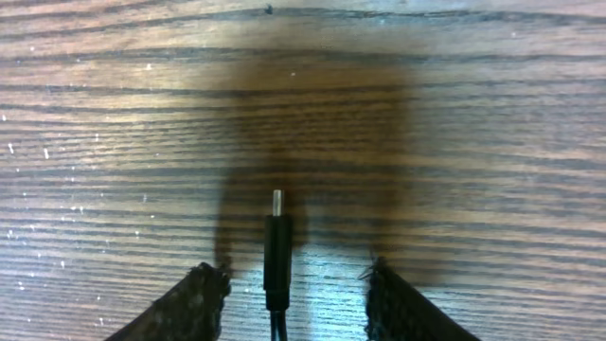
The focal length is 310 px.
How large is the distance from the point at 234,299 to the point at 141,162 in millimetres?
56

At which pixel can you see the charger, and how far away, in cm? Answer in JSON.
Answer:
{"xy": [276, 256], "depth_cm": 8.7}

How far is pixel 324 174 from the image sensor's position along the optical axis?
3.53 inches

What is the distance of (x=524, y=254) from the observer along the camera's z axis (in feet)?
0.291

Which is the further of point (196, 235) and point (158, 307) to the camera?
point (196, 235)

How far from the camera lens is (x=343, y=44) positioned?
7.9cm

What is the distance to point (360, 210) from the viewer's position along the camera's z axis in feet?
0.300

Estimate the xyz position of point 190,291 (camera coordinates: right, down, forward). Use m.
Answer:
(-0.026, 0.029, 0.072)

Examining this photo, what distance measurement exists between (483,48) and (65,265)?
15.3 cm

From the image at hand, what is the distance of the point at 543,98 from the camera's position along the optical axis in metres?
0.076

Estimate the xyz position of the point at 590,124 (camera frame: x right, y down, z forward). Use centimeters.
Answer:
(7.3, -1.1, 7.6)

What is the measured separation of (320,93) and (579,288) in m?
0.095

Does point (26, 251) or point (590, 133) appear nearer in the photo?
point (590, 133)

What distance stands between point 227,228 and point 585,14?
4.26 inches

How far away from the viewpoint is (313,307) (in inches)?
4.11

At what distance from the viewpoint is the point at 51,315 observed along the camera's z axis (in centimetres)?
12.4

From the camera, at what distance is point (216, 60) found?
84mm

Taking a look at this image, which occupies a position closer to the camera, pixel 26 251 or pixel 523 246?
pixel 523 246
